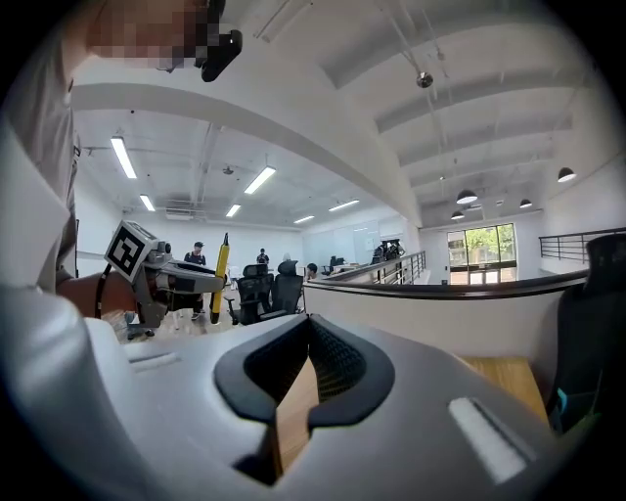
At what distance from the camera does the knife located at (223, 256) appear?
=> 226 mm.
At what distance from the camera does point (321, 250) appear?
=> 6197 mm.
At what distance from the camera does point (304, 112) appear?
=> 1093 mm.
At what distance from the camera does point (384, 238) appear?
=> 5187 mm.
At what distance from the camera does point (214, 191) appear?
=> 4469 mm.
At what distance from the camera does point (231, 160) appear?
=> 3140 mm.
